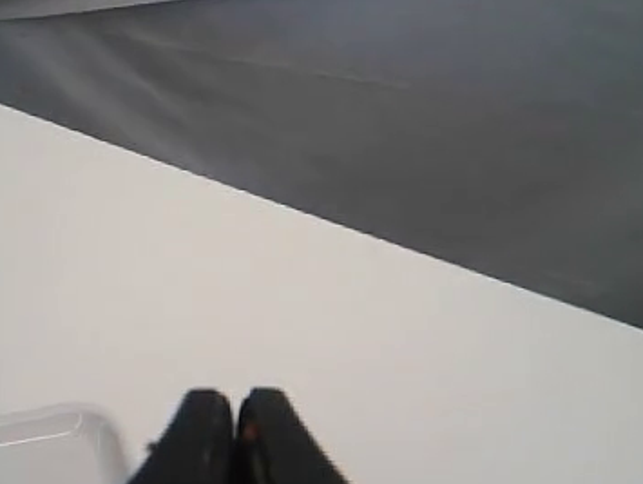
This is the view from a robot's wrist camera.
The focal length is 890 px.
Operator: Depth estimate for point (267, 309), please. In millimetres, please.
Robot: 632 millimetres
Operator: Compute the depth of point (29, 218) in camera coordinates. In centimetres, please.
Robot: 66.4 centimetres
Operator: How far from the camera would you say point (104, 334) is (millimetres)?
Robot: 582 millimetres
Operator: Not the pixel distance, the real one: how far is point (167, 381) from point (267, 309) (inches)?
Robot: 4.0 inches
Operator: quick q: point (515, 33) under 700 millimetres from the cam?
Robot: no
